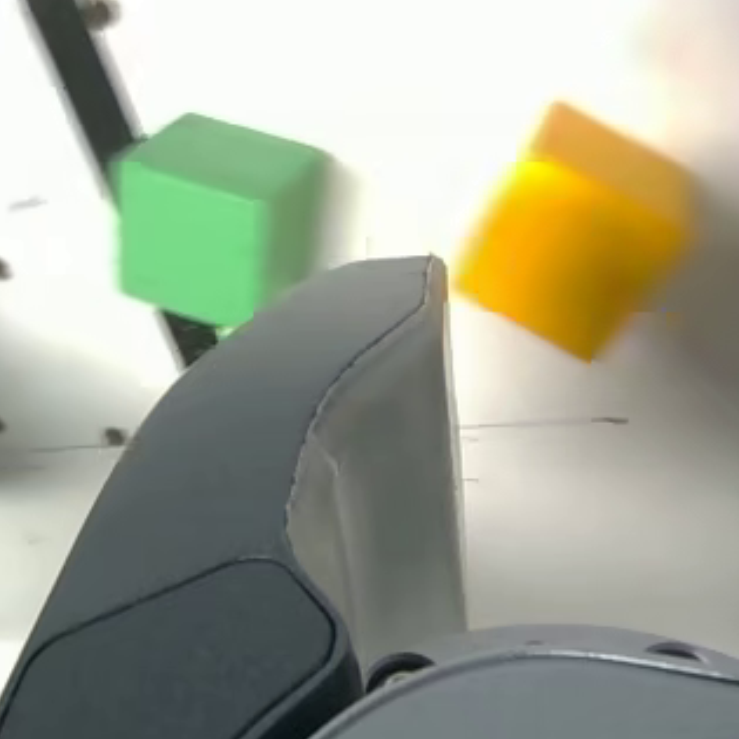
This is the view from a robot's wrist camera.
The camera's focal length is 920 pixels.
Query: Suppose a robot must pull the yellow cube located at [585, 231], not push it, so it ends up further off-centre in the image. Which side of the yellow cube located at [585, 231] should the gripper hold, left or right?
Result: Right
Query: Should someone behind the camera, looking the same way, grab the yellow cube located at [585, 231] with their left or right hand if they want to reach across their body?
Result: Left
Query: To tow the green cube located at [219, 198] further from the centre of the photo, which side of it should the rope be tied to, right or left?
Result: Left
Query: If we cropped this photo down to only its right half, would the green cube located at [219, 198] still be in it?
Result: No
